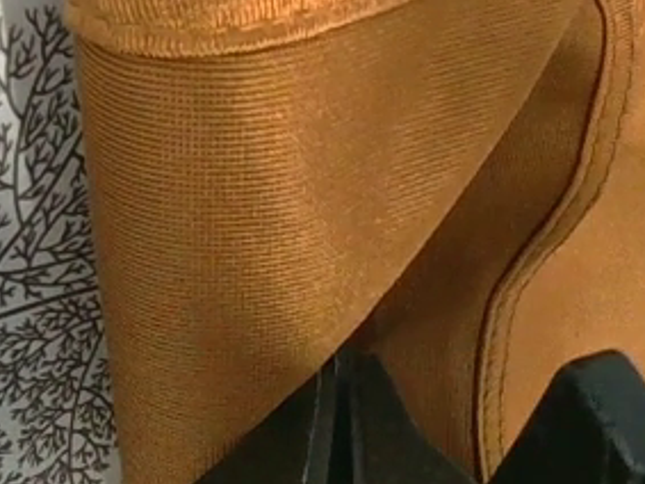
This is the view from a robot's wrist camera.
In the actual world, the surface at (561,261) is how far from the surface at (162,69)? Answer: About 10.9 centimeters, straight-line.
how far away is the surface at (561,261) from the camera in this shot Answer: Its depth is about 18.3 centimeters.
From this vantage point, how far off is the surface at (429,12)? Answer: 11.4 centimeters.
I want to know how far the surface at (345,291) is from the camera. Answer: Maybe 11.9 centimeters.
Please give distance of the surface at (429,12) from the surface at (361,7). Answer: Somewhere around 1.3 centimeters.
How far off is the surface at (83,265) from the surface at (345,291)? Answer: Estimated: 3.1 centimeters.
